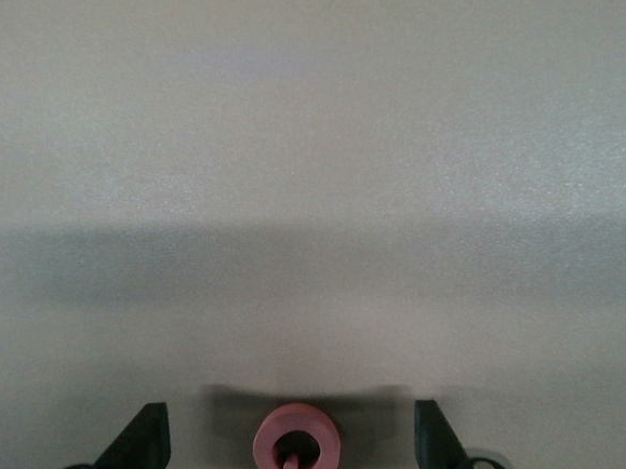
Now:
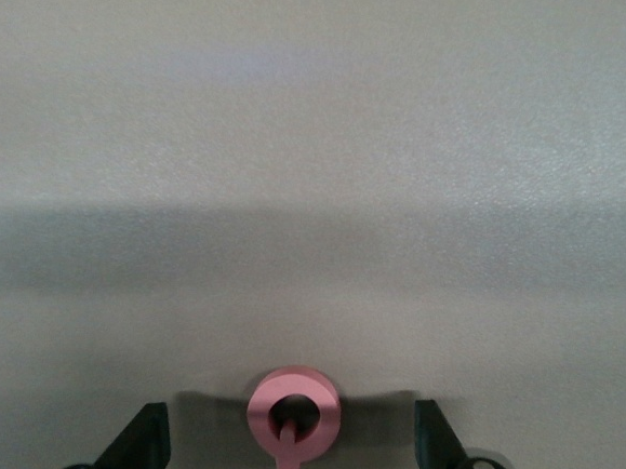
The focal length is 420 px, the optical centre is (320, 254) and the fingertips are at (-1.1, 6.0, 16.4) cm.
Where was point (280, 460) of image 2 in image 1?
out of view
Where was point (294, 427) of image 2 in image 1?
[297, 460]
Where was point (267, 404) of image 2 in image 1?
[271, 439]
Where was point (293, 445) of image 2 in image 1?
out of view
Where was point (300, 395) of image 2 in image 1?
[301, 431]
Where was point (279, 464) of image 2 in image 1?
out of view
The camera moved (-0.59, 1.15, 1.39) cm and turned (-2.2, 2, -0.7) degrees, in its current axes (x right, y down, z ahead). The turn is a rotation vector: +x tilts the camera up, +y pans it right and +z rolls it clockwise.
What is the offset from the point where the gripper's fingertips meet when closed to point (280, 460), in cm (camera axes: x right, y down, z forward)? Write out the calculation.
In image 1: out of view, so can't triangulate
Estimated depth ≈ 14.4 cm
Right of the camera = (x - centre x) · depth / focal length = (280 - 320) · 14.4 / 420 = -1.4 cm
Down from the camera = (y - centre y) · depth / focal length = (460 - 254) · 14.4 / 420 = 7.1 cm
From the fingertips = (right, down, depth) - fingertips = (-1.4, 7.1, 14.4) - (-1.1, 6.0, 16.4) = (-0.3, 1.1, -2.0) cm
If I closed now, would that point be between the fingertips? yes
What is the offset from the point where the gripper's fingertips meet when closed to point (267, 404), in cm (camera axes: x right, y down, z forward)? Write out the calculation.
In image 1: (271, 439)
Lens distortion: small, but the point shifts too little to triangulate reliably
Estimated depth ≈ 14.4 cm
Right of the camera = (x - centre x) · depth / focal length = (267 - 320) · 14.4 / 420 = -1.8 cm
Down from the camera = (y - centre y) · depth / focal length = (404 - 254) · 14.4 / 420 = 5.1 cm
From the fingertips = (right, down, depth) - fingertips = (-1.8, 5.1, 14.4) - (-1.1, 6.0, 16.4) = (-0.7, -0.9, -2.0) cm
If I closed now, would that point be between the fingertips? maybe
